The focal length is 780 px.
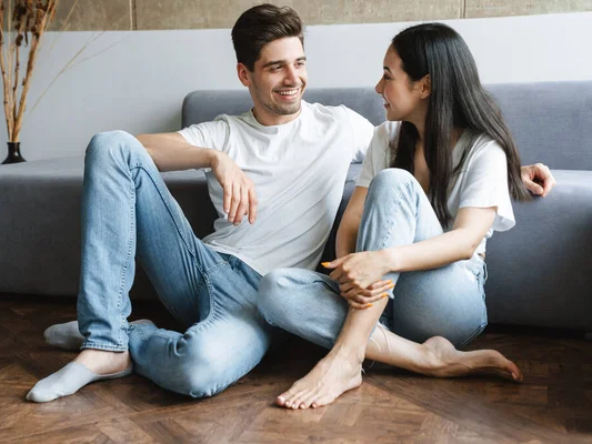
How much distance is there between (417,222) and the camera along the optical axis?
1.77 m

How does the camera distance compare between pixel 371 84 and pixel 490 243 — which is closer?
pixel 490 243

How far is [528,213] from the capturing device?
83.3 inches

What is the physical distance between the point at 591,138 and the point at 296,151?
43.7 inches

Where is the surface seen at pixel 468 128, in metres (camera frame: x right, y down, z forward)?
(0.42, -0.23, 1.90)

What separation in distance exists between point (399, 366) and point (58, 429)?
79 cm

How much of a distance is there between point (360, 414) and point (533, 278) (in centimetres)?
77

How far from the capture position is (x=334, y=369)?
1.74 meters

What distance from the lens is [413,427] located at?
1.59 m

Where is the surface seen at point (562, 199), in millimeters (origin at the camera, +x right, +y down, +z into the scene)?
(713, -61, 2084)

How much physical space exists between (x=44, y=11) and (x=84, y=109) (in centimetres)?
48

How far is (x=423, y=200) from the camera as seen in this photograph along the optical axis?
1.76m

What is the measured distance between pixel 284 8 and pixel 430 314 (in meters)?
0.88

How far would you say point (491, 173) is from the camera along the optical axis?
176cm

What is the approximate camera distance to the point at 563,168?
2602 mm

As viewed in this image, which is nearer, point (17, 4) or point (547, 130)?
point (547, 130)

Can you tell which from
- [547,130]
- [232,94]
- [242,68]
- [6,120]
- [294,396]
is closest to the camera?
[294,396]

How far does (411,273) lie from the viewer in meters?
1.80

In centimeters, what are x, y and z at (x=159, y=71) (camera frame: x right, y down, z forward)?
(-61, -68, 350)

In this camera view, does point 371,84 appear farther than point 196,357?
Yes

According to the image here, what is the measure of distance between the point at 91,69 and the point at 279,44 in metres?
1.84

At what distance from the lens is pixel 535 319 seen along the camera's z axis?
7.21 ft

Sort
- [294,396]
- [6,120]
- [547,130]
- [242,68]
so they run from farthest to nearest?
[6,120], [547,130], [242,68], [294,396]
